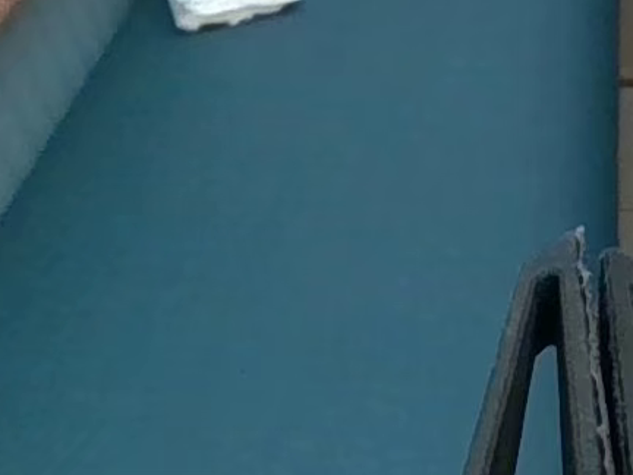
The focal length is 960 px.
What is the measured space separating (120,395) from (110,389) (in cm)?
1.0

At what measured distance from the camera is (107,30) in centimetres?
100.1

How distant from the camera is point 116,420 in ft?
2.160

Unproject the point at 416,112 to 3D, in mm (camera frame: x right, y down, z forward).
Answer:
(91, -110, 854)

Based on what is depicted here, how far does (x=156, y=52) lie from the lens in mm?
981

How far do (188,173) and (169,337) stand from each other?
0.182 meters

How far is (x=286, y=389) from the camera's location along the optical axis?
2.141 ft

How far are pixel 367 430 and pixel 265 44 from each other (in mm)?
472

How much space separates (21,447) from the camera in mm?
654

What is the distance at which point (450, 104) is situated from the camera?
85.8 cm

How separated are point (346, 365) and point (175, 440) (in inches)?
4.78

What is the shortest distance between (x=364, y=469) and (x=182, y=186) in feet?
1.066

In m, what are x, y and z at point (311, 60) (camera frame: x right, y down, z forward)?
(-0.001, -0.165, 0.937)

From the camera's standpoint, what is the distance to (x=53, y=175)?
0.863 metres

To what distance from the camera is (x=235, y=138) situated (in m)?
0.865

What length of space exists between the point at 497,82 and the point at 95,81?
1.235 ft

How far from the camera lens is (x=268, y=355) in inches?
26.66

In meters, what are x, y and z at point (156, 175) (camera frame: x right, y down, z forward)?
(-0.129, -0.050, 0.843)
